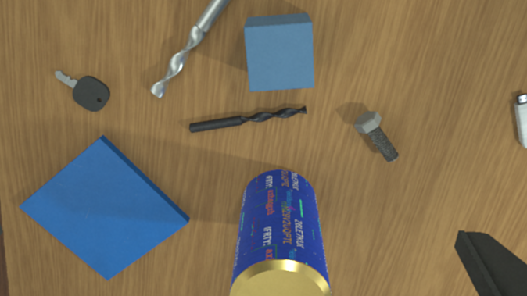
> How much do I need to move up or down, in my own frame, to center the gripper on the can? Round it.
14 cm down
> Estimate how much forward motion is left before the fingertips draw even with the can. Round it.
About 14 cm
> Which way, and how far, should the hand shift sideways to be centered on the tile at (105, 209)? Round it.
15 cm to the left
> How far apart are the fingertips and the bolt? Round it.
About 27 cm
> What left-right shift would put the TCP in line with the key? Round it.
15 cm to the left
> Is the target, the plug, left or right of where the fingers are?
Right
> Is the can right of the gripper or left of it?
Right
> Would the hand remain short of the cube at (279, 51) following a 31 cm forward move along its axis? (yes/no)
No
